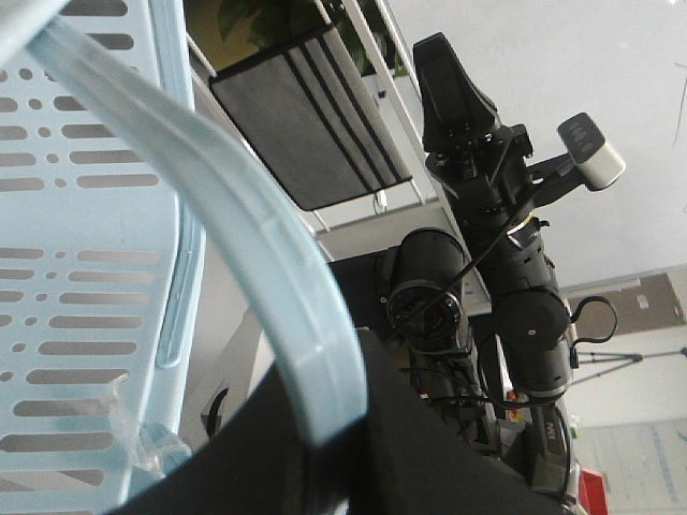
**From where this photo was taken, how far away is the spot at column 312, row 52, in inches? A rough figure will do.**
40 inches

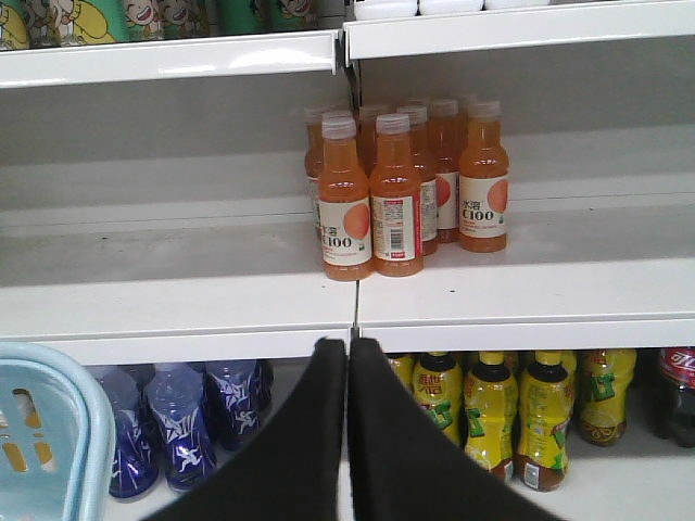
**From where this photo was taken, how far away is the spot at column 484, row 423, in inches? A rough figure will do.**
27 inches

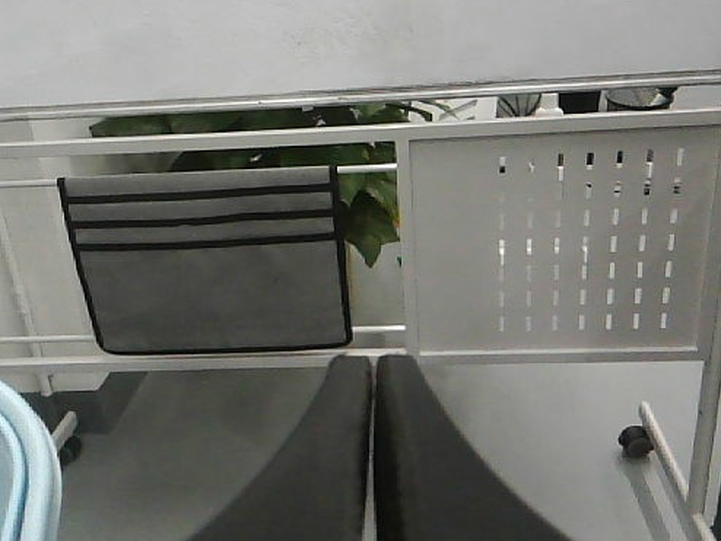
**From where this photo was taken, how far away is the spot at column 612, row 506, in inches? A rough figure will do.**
53 inches

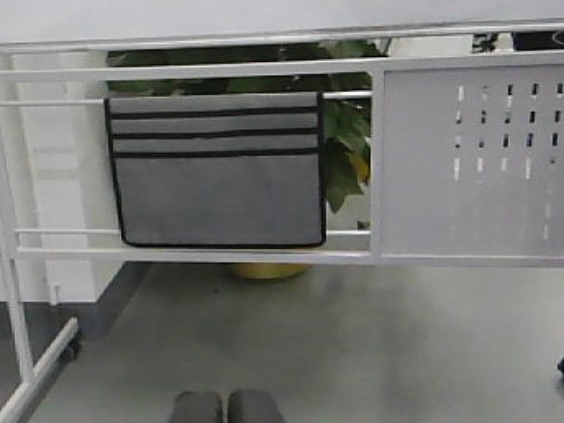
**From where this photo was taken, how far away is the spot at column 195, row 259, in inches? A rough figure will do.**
61 inches

